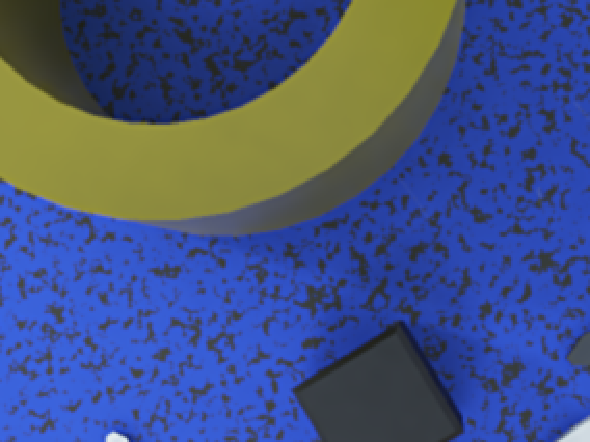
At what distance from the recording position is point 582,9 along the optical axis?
0.647 feet

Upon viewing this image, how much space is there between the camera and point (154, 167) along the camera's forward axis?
0.526 feet

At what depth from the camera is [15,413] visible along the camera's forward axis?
21.2 cm

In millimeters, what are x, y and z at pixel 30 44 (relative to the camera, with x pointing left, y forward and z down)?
(53, 192, -35)

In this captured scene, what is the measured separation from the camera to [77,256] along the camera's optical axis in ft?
0.70

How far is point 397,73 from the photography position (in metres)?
0.15

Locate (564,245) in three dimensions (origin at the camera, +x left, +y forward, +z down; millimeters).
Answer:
(-60, 194, 5)

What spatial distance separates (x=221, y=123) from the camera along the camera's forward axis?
0.521ft

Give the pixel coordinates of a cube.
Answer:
(379, 409)

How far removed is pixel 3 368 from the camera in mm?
213

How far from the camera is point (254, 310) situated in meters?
0.20
